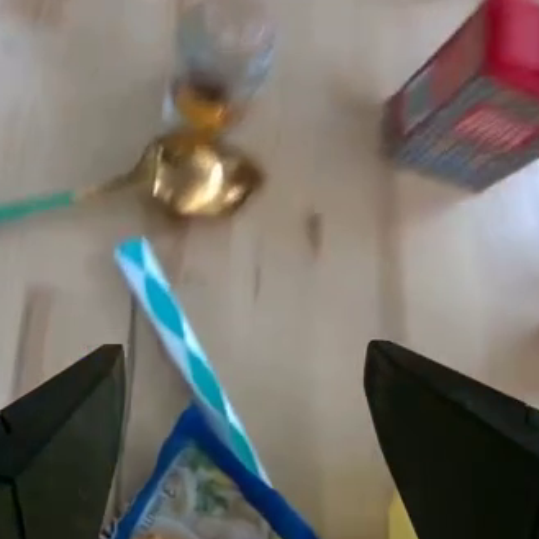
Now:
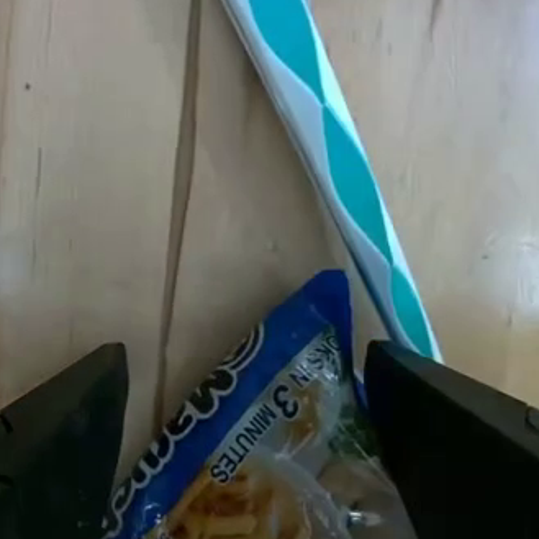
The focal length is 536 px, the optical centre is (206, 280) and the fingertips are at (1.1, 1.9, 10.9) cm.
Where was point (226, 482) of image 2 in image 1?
out of view
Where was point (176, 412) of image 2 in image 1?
[120, 505]
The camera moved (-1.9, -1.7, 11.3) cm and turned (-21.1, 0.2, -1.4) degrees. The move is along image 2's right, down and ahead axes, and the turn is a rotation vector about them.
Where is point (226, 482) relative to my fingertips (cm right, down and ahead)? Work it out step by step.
Same point in image 1: out of view, so can't triangulate
Depth ≈ 9.3 cm
Right of the camera = (x - centre x) * depth / focal length = (226 - 206) * 9.3 / 536 = 0.3 cm
Down from the camera = (y - centre y) * depth / focal length = (482 - 280) * 9.3 / 536 = 3.5 cm
From the fingertips = (right, down, depth) - fingertips = (0.3, 3.5, 9.3) - (1.1, 1.9, 10.9) = (-0.8, 1.6, -1.6) cm
Would the fingertips close on that exact spot? yes
